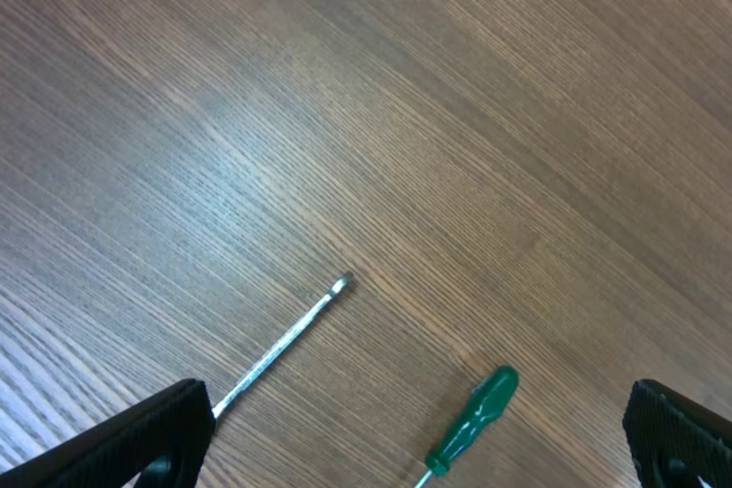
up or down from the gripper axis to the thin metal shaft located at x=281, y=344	down
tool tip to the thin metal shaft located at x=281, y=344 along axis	5.0 in
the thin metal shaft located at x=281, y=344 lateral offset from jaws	left 3.1 in
